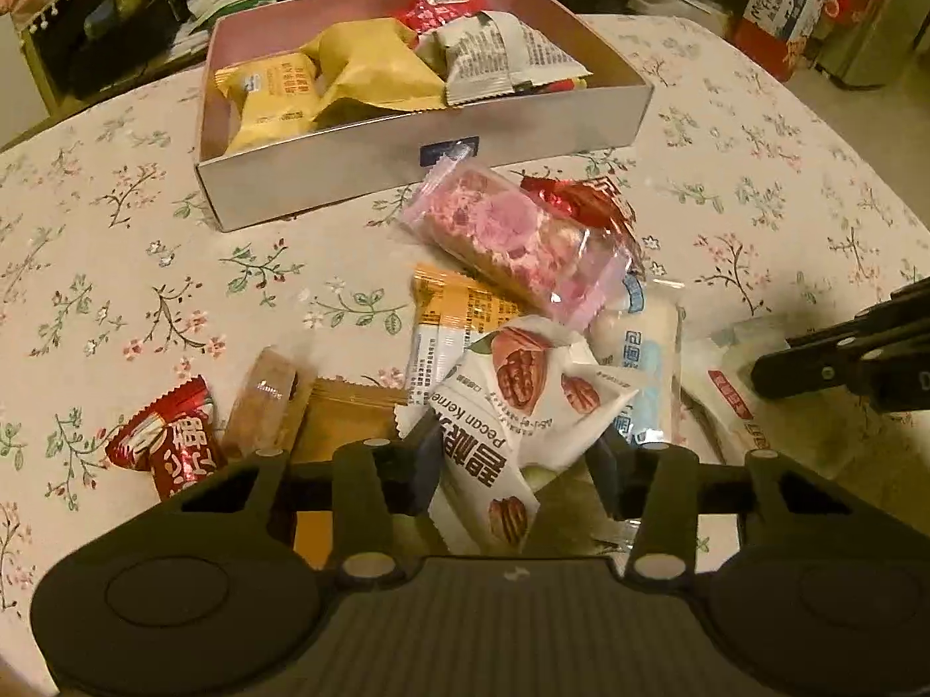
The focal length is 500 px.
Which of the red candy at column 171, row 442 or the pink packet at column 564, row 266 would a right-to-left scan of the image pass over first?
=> the pink packet
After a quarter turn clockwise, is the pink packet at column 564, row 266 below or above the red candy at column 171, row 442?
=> below
